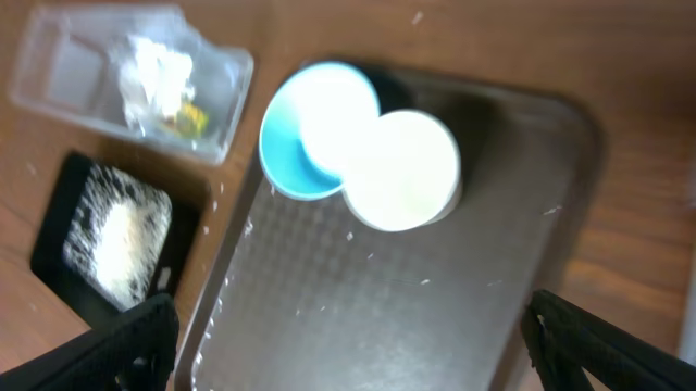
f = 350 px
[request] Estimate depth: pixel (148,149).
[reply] About 489 mm.
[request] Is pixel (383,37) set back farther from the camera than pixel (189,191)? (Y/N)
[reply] N.
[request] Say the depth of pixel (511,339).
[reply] About 257 mm.
